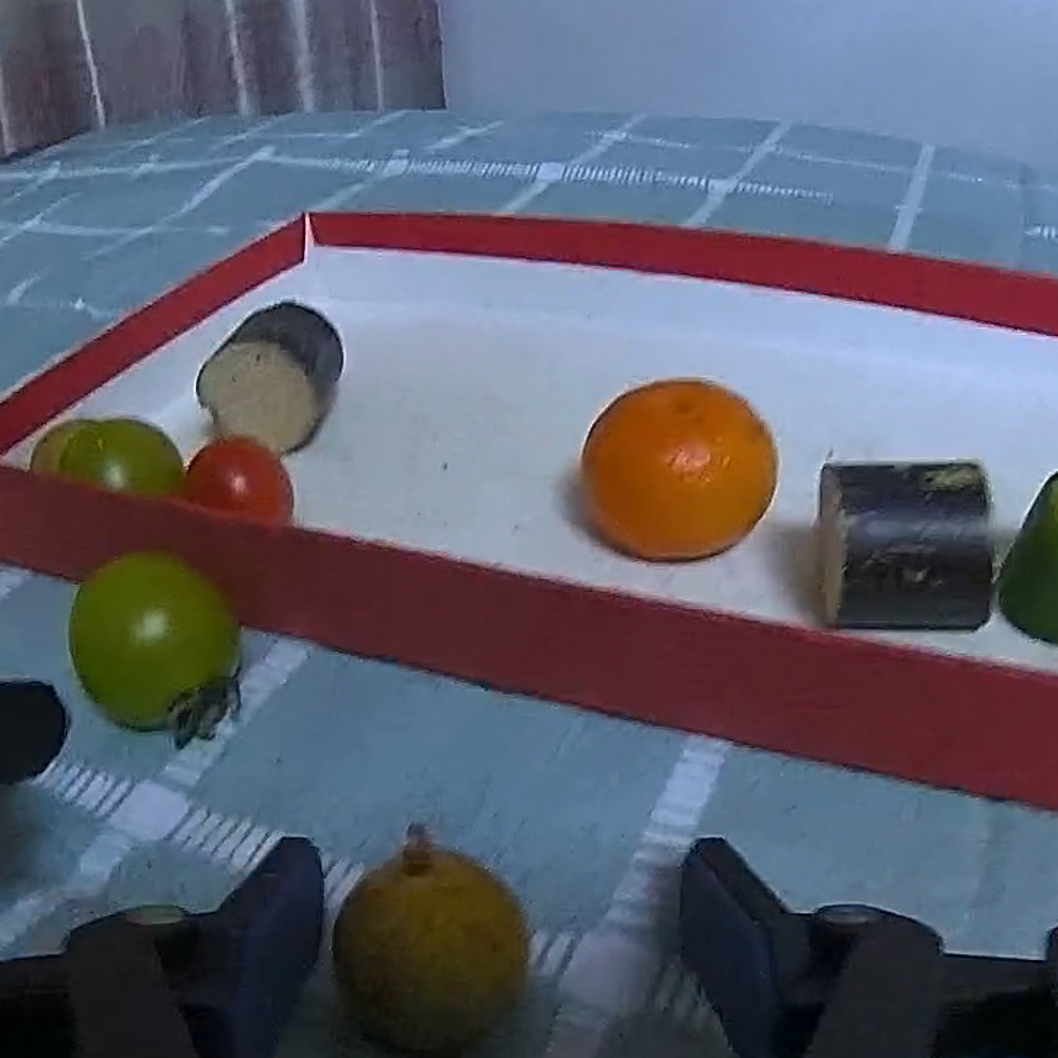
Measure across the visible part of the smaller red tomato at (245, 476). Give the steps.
Physical size: about 2.5 cm
Opposite edges: (188, 464), (291, 487)
Size in the image = sqrt((291 - 188)^2 + (487 - 464)^2) = 106 px
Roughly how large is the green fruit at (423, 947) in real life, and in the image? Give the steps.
Physical size: about 2.8 cm
Opposite edges: (358, 882), (499, 1024)
Size in the image = sqrt((499 - 358)^2 + (1024 - 882)^2) = 200 px
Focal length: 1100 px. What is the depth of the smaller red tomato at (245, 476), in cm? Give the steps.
Depth = focal length * physical size / size in the image = 1100 * 2.5 / 106 = 25.9 cm
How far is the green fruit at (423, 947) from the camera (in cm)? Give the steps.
Depth = focal length * physical size / size in the image = 1100 * 2.8 / 200 = 15.4 cm
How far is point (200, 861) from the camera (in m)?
0.183
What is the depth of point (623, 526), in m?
0.238
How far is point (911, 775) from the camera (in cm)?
18.5
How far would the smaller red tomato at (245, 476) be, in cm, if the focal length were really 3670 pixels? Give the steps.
Depth = focal length * physical size / size in the image = 3670 * 2.5 / 106 = 86.6 cm
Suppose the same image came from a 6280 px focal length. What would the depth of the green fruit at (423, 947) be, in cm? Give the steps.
Depth = focal length * physical size / size in the image = 6280 * 2.8 / 200 = 87.9 cm
